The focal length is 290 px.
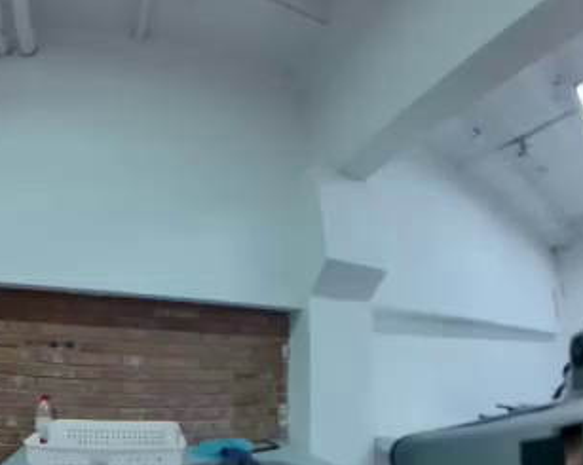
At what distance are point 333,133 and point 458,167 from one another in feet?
7.15

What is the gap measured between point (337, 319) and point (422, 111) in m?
1.05

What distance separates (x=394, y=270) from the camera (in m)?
1.90

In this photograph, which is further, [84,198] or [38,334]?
[84,198]

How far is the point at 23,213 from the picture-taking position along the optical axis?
0.92m

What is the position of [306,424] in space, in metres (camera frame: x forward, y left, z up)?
(1.140, -0.103, -0.874)

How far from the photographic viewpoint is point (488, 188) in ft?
11.43

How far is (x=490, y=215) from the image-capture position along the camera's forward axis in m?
3.33

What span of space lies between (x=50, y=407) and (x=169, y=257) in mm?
837

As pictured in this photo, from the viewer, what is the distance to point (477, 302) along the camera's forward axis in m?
2.41

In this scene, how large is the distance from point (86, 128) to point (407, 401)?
8.420 ft

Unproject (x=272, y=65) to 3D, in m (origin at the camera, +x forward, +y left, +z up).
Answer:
(2.164, 0.104, 1.266)

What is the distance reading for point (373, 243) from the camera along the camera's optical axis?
5.055ft

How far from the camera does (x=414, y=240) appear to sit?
85.57 inches

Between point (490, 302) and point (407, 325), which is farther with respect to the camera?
point (490, 302)

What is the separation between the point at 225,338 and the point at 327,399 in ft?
1.92

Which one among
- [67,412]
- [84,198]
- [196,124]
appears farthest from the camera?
[196,124]

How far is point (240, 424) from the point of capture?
1.13 meters

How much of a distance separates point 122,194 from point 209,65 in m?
1.16

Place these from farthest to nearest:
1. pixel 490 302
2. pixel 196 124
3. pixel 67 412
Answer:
1. pixel 490 302
2. pixel 196 124
3. pixel 67 412

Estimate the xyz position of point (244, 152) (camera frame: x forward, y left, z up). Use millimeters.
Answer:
(1629, 252, 448)

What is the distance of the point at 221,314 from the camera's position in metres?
1.32

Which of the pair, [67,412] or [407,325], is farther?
[407,325]
